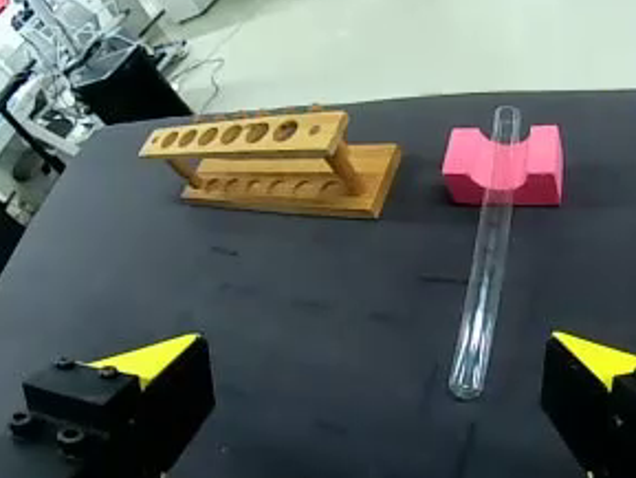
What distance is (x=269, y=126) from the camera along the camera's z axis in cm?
35.5

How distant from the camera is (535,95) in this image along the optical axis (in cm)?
34.7

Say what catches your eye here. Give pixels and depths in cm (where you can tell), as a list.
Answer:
- wooden rack (269, 161)
- pink block (540, 170): 26.6 cm
- tube (487, 263): 29.3 cm

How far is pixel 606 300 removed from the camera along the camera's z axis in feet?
0.781

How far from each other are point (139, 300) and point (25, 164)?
274.5 cm

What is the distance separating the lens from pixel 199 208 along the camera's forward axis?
489mm

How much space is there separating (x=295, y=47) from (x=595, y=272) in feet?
7.677

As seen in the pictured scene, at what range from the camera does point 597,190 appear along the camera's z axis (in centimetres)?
27.7

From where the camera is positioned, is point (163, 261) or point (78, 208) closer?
point (163, 261)

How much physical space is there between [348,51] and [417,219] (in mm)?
1919

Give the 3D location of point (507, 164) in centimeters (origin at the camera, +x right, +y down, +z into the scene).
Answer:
(12.9, -5.0, 29.8)

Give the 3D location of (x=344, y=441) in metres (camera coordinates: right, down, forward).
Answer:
(0.013, 0.129, 0.277)

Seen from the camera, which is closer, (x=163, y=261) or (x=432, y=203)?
(x=432, y=203)

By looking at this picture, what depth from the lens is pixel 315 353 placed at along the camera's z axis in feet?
1.062

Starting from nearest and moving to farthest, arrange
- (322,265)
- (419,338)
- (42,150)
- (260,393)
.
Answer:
(419,338), (260,393), (322,265), (42,150)

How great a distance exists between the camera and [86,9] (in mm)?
3139

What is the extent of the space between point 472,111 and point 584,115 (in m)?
0.099

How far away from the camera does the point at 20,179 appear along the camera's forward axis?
2.631 meters
